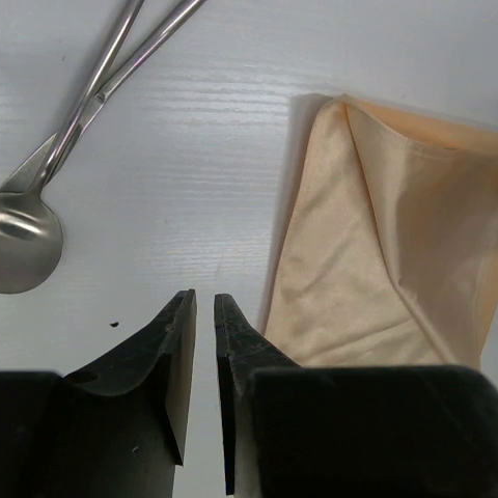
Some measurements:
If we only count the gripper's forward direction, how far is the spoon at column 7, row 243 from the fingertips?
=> 0.051 m
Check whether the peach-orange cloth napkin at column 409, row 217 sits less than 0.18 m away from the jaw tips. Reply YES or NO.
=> NO
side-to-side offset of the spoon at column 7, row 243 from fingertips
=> left by 0.100 m
